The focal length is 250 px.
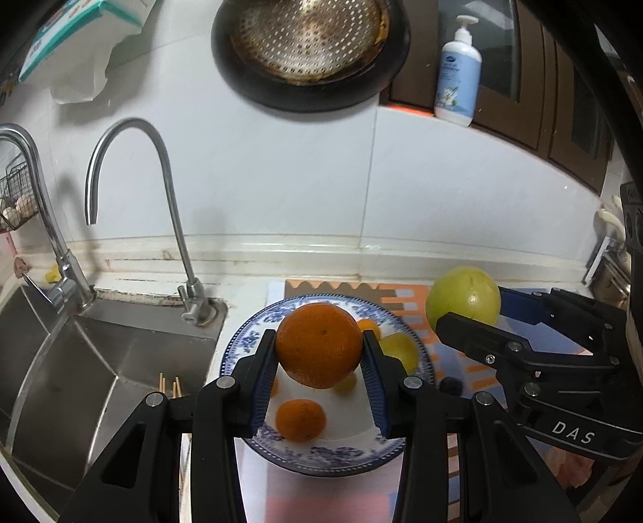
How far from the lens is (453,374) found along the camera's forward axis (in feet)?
0.770

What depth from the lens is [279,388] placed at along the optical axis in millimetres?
219

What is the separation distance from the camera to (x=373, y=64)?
7.12 inches

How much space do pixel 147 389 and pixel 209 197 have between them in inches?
10.36

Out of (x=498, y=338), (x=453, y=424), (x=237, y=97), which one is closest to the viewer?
(x=453, y=424)

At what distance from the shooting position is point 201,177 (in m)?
0.289

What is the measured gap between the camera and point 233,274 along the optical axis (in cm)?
36.3

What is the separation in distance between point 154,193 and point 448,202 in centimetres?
43.5

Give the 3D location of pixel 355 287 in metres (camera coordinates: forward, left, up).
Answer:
(0.344, -0.052, -0.020)

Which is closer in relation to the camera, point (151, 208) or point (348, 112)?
point (348, 112)

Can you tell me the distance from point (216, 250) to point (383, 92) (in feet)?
1.117

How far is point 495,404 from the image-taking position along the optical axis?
5.6 centimetres

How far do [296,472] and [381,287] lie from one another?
264mm

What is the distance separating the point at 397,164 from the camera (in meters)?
0.287

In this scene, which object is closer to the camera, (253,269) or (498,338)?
(498,338)

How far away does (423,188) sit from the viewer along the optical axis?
1.002 feet

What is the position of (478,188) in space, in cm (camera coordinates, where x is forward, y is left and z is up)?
(30.0, -24.0, 12.7)

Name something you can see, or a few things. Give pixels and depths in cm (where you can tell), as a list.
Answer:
- orange (318, 345): 9.4 cm
- sink (72, 362)
- plate (241, 342): 25.1 cm
